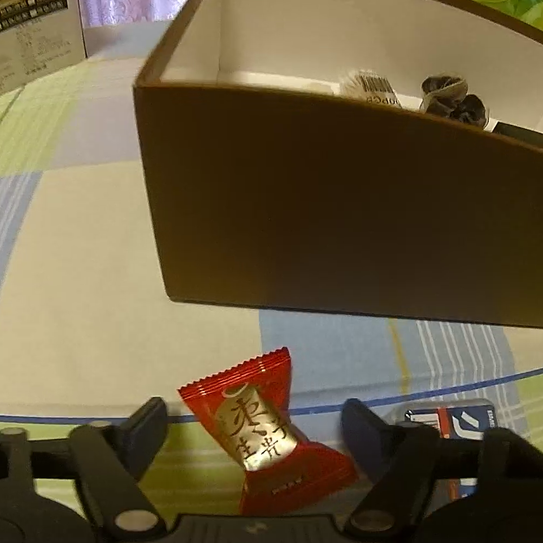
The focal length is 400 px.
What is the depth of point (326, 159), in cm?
12.0
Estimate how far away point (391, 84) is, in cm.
31.9
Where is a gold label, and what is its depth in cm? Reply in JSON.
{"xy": [257, 436], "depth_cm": 15.1}
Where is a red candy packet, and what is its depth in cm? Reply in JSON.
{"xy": [242, 405], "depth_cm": 16.0}
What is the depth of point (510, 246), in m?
0.15
